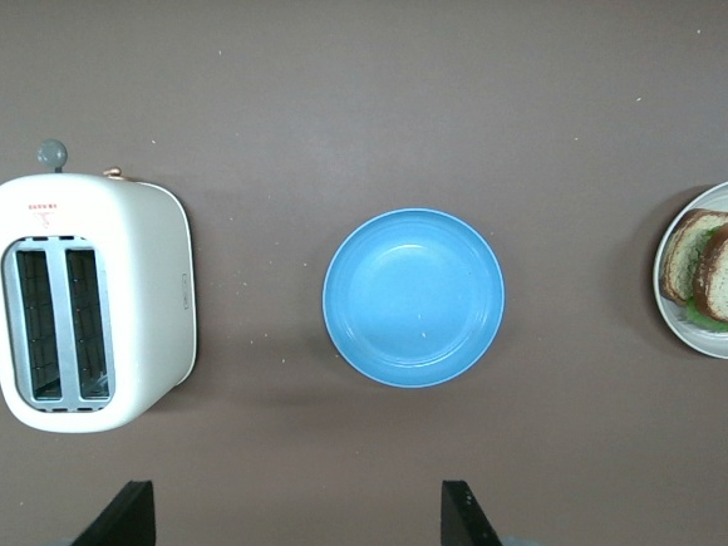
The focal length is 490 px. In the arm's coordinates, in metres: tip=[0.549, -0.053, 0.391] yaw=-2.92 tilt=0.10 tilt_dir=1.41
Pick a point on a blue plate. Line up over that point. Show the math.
Blue plate: pixel (414, 288)
Spot straight below the gripper: (334, 299)
Offset right in the picture ≈ 0.090 m
Offset up in the picture ≈ 0.010 m
Picture right, in the arm's axes = (cos(yaw), sin(yaw)) = (cos(-2.92), sin(-2.92)) = (-0.976, -0.220)
Picture up, in the arm's axes = (-sin(yaw), cos(yaw)) = (0.220, -0.976)
Move = offset right * picture right + offset up * picture up = 0.090 * (-0.976, -0.220) + 0.010 * (0.220, -0.976) = (-0.086, -0.030) m
New position = tip + move = (0.549, -0.053) + (-0.086, -0.030) = (0.463, -0.083) m
Distance to move = sqrt((-0.086)^2 + (-0.030)^2) = 0.091 m
Lined up before moving (within 0.02 m)? 0.091 >= 0.02, so no
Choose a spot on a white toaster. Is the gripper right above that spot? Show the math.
White toaster: pixel (88, 254)
Spot straight below the gripper: (334, 299)
Offset right in the picture ≈ -0.216 m
Offset up in the picture ≈ 0.063 m
Picture right, in the arm's axes = (cos(yaw), sin(yaw)) = (cos(-2.92), sin(-2.92)) = (-0.976, -0.220)
Picture up, in the arm's axes = (-sin(yaw), cos(yaw)) = (0.220, -0.976)
Move = offset right * picture right + offset up * picture up = -0.216 * (-0.976, -0.220) + 0.063 * (0.220, -0.976) = (0.225, -0.014) m
New position = tip + move = (0.549, -0.053) + (0.225, -0.014) = (0.774, -0.067) m
Distance to move = sqrt(0.225^2 + (-0.014)^2) = 0.225 m
Lined up (within 0.02 m)? 0.225 >= 0.02, so no
